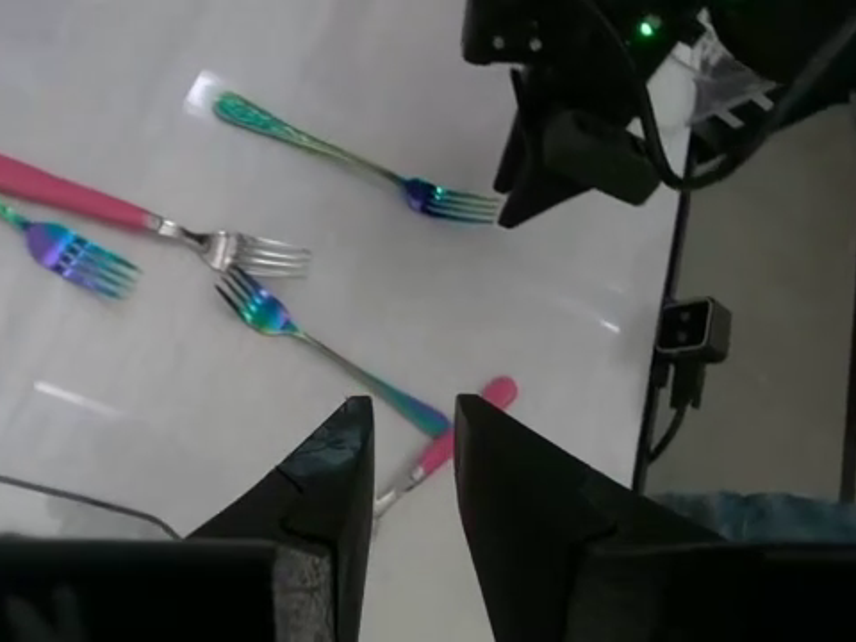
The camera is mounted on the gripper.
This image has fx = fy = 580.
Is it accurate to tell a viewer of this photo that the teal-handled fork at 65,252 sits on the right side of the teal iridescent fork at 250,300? No
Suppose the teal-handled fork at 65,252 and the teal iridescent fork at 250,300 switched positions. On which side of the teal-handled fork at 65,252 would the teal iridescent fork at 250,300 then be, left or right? Left
